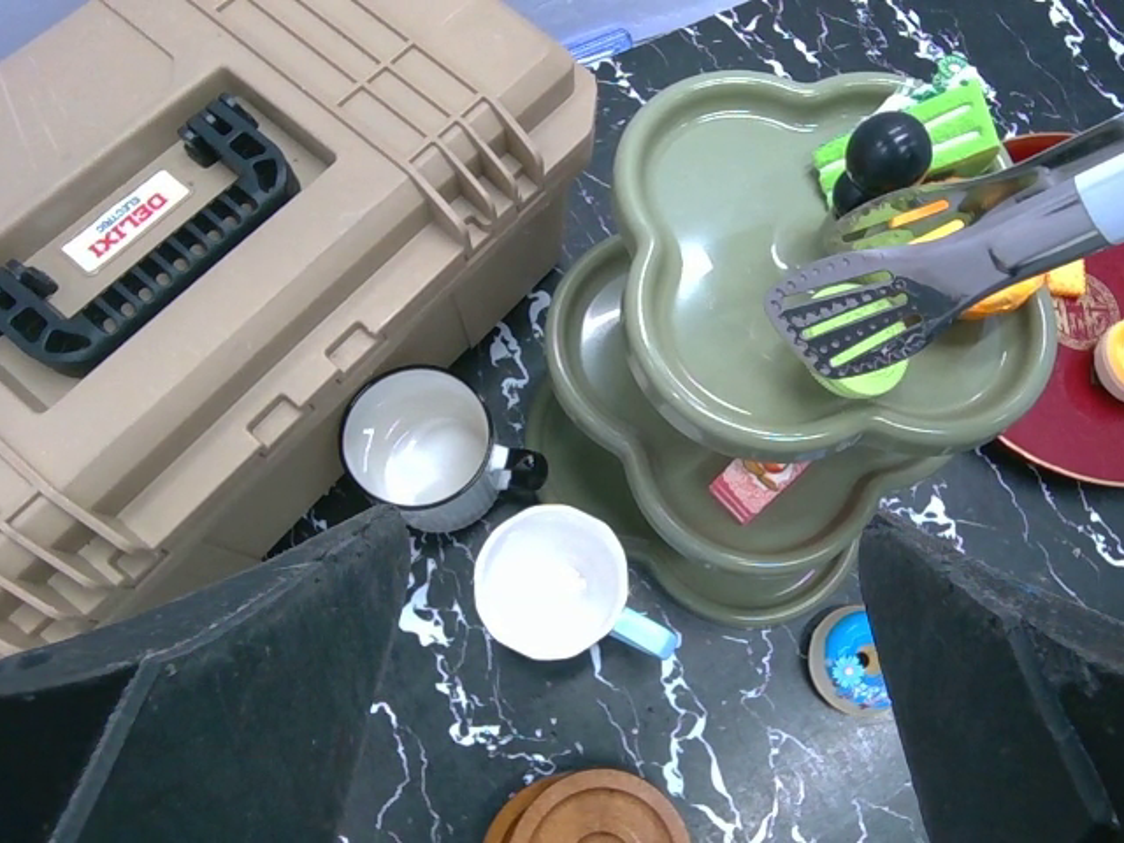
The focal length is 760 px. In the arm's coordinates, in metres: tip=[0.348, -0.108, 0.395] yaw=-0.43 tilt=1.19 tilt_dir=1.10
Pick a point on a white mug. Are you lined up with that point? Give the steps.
White mug: at (550, 561)
Where the gripper would land if lowered vertically: (588, 618)
Offset right in the image: about -0.020 m
Offset up in the image: about 0.030 m
Image right, in the arm's axes = (cos(yaw), sin(yaw)) = (cos(-0.43), sin(-0.43)) = (0.909, -0.417)
Image up, in the arm's axes = (-sin(yaw), cos(yaw)) = (0.417, 0.909)
Move = offset right * image right + offset up * image up = -0.020 * (0.909, -0.417) + 0.030 * (0.417, 0.909) = (-0.006, 0.036) m
Target = tip + move = (0.348, -0.108) + (-0.006, 0.036) = (0.342, -0.072) m
Length of the move = sqrt((-0.006)^2 + 0.036^2) = 0.036 m
Lined up (within 0.02 m)? 0.036 >= 0.02, so no
